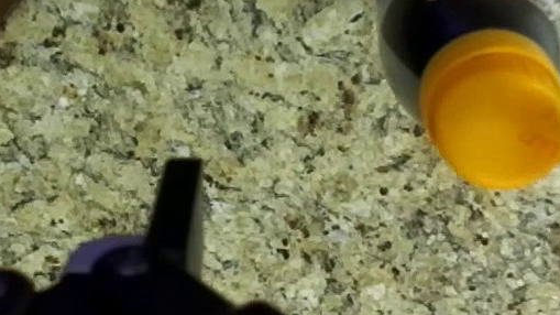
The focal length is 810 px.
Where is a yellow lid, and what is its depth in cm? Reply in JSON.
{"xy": [493, 102], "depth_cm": 20.4}
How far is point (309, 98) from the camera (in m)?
0.396
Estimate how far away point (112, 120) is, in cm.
41.1
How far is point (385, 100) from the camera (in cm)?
39.3
